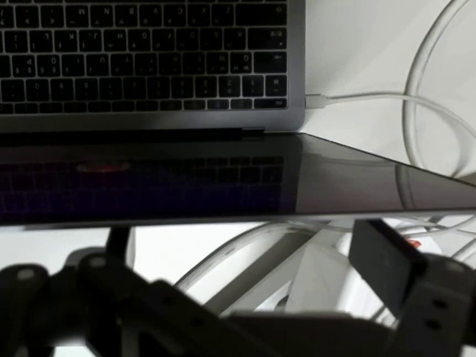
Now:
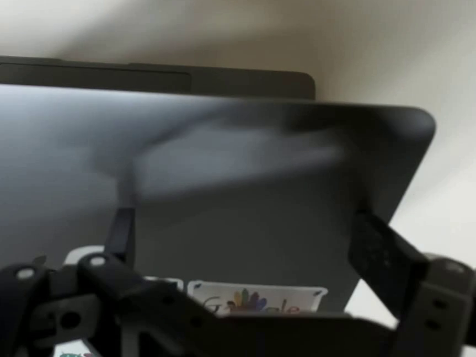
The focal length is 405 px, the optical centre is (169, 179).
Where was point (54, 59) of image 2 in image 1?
out of view
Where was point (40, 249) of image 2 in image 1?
out of view
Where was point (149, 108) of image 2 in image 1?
out of view
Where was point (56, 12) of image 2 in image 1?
out of view
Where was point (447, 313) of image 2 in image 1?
on the gripper
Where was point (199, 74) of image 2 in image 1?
out of view
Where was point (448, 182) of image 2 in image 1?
out of view
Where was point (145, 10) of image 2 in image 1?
out of view
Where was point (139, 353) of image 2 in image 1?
on the gripper
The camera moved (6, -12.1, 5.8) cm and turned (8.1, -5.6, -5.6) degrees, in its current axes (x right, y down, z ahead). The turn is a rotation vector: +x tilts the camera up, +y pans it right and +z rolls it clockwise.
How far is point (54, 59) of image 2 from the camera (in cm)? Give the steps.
Match in image 1: out of view, so can't triangulate
Depth ≈ 28.1 cm
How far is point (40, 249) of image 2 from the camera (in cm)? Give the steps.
Match in image 1: out of view, so can't triangulate
Depth ≈ 17.4 cm
